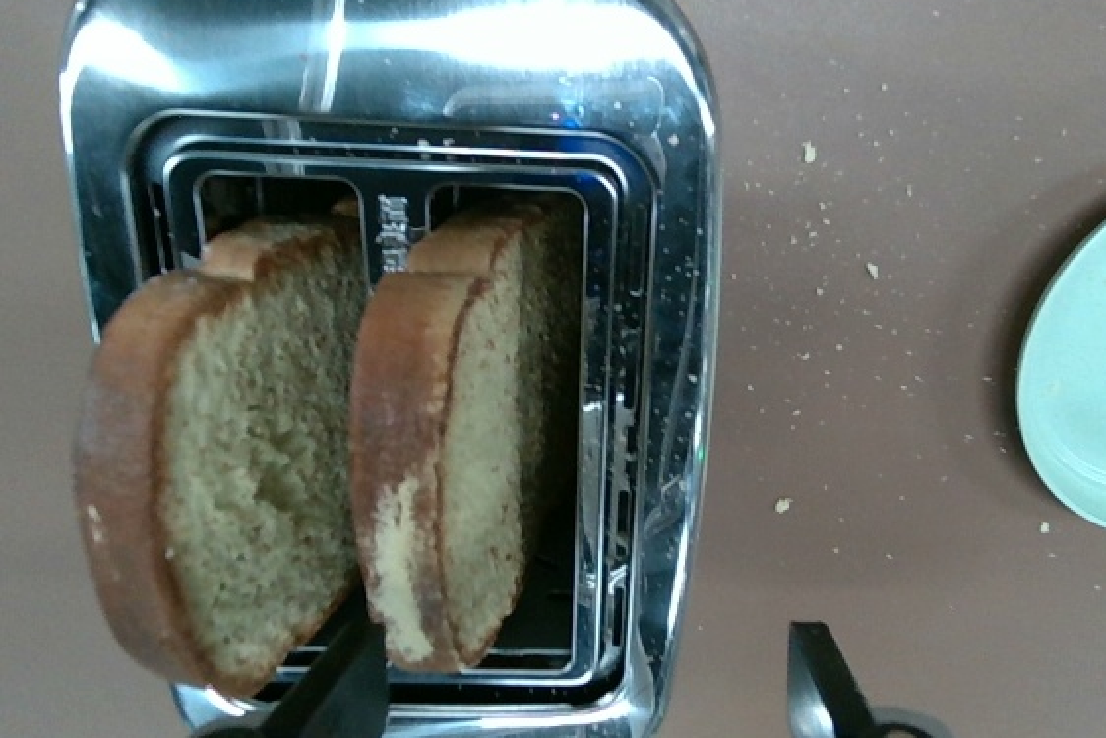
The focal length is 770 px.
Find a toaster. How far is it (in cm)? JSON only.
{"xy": [418, 63], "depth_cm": 16.2}
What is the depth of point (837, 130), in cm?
34.7
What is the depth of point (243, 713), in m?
0.21
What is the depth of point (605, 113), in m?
0.17
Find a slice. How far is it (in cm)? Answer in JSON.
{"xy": [211, 465], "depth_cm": 16.0}
